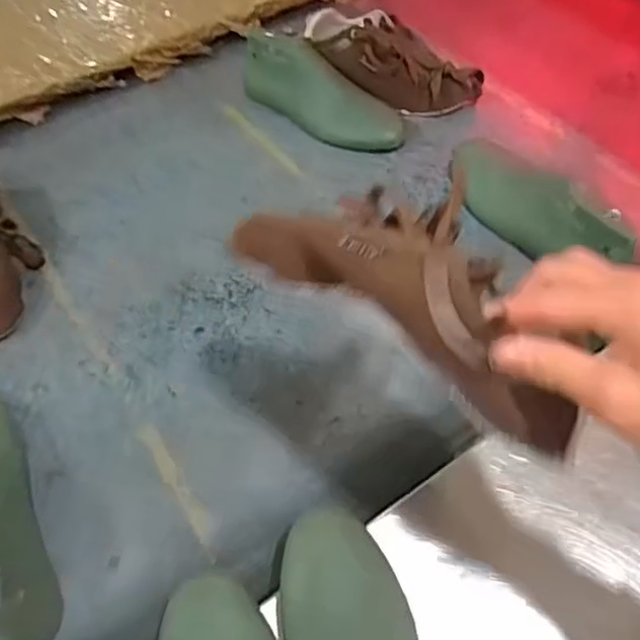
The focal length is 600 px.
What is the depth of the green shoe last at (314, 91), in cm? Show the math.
Opposite edges: (246, 45), (403, 141)
True size ≈ 24.8 cm
Size in pixels = √((403 - 246)² + (141 - 45)²) = 184 px
Depth = focal length · true size / size in pixels = 600 · 24.8 / 184 = 80.9 cm
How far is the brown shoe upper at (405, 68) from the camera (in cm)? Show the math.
Opposite edges: (312, 13), (464, 107)
True size ≈ 24.9 cm
Size in pixels = √((464 - 312)² + (107 - 13)²) = 179 px
Depth = focal length · true size / size in pixels = 600 · 24.9 / 179 = 83.5 cm
